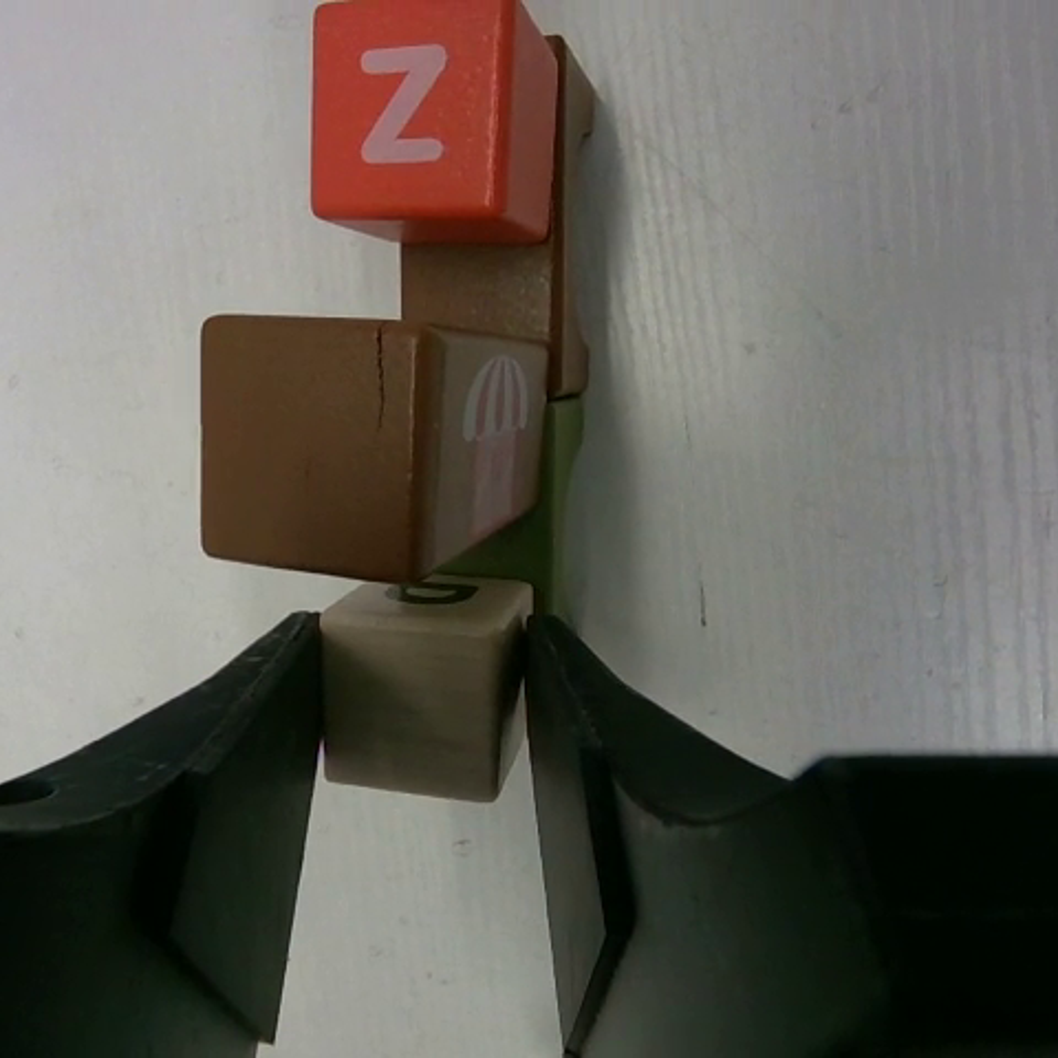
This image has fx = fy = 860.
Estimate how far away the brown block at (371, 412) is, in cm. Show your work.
Physical size ≈ 3.0 cm
Edges: (364, 578), (376, 320)
Size in the image = √((376 − 364)² + (578 − 320)²) = 258 px
Depth = focal length × physical size / size in the image = 860 × 3.0 / 258 = 10.0 cm
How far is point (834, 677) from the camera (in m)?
0.180
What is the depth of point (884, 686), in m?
0.177
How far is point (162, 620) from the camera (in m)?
0.226
